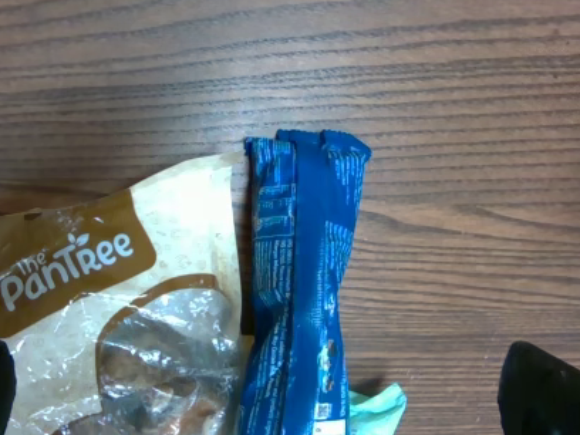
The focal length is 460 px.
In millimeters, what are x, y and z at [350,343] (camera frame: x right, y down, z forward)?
(32, 68, 255)

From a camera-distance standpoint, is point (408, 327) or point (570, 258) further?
point (570, 258)

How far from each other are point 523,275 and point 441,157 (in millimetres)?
87

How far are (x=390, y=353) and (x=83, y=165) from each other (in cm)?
18.9

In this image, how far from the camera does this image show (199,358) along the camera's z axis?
8.22 inches

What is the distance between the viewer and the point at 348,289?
9.91 inches

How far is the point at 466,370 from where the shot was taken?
0.904 ft

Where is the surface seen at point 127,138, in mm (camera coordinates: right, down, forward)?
(-78, -38, 214)

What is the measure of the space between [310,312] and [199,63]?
5.04 inches

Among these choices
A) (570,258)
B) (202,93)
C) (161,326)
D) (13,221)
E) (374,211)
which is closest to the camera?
(13,221)

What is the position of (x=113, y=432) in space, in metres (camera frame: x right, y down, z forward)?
(-0.076, 0.093, 0.195)

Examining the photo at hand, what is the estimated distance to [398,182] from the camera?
25.3 cm

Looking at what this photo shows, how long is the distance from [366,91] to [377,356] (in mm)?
143

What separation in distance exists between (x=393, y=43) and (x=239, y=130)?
0.308 ft

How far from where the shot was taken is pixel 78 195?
0.211m

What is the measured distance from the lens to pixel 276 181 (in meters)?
0.209

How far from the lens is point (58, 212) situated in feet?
0.579

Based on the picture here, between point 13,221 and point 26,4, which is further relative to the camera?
point 26,4

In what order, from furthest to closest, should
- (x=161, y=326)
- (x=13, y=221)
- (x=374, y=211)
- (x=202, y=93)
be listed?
1. (x=374, y=211)
2. (x=202, y=93)
3. (x=161, y=326)
4. (x=13, y=221)

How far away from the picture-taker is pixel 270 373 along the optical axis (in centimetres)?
19.4

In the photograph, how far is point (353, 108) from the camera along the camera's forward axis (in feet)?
0.795

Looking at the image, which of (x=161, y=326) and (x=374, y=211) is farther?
(x=374, y=211)

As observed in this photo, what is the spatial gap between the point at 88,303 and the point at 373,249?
0.146 metres
